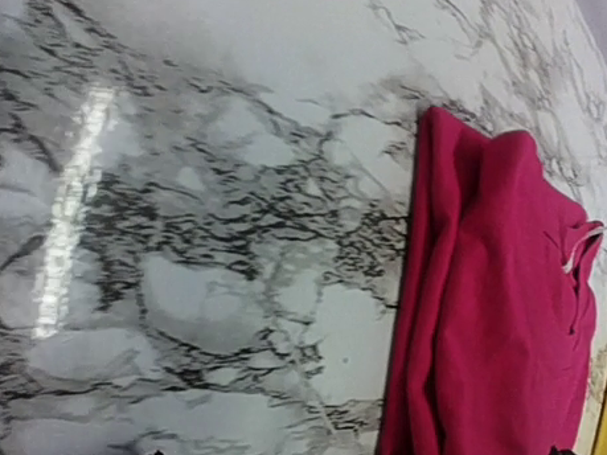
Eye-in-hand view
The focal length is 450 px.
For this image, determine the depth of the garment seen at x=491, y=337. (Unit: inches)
6.7 inches

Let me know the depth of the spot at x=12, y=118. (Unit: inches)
3.3 inches

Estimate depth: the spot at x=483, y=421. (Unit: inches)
6.5 inches

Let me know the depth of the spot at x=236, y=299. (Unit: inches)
4.8 inches

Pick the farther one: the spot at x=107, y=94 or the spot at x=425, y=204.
the spot at x=425, y=204

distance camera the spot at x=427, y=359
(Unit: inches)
6.3 inches

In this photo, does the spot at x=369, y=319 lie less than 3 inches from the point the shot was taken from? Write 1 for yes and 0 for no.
0

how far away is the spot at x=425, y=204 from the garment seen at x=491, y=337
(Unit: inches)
2.5 inches

